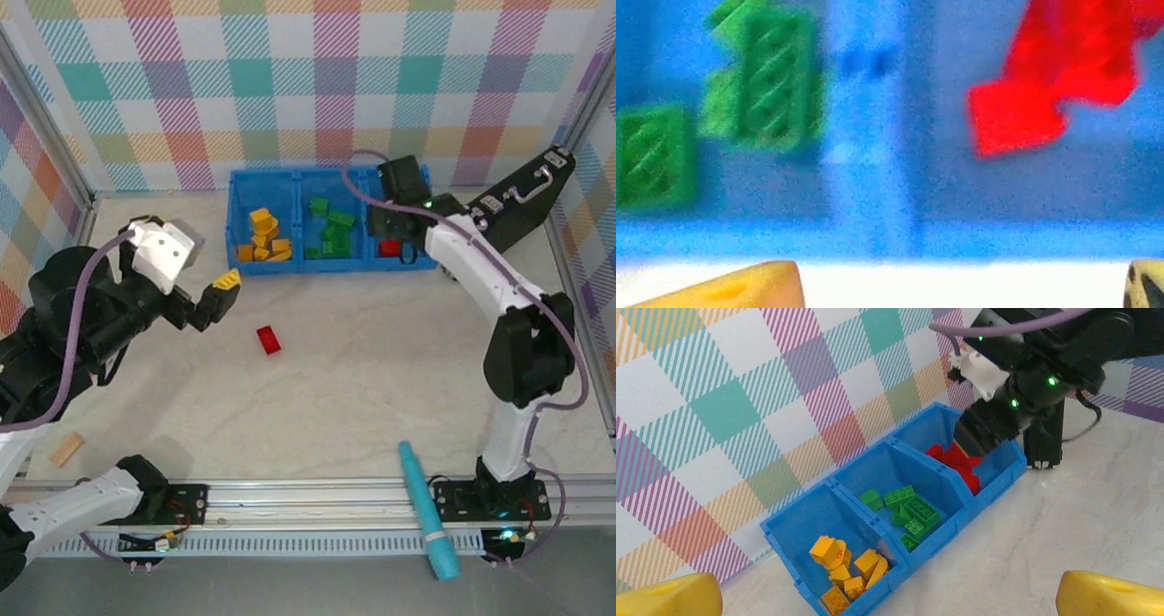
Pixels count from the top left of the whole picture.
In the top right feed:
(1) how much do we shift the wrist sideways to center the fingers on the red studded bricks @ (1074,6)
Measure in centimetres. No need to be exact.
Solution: 5 cm right.
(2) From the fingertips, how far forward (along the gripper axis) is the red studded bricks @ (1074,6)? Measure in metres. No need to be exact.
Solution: 0.16 m.
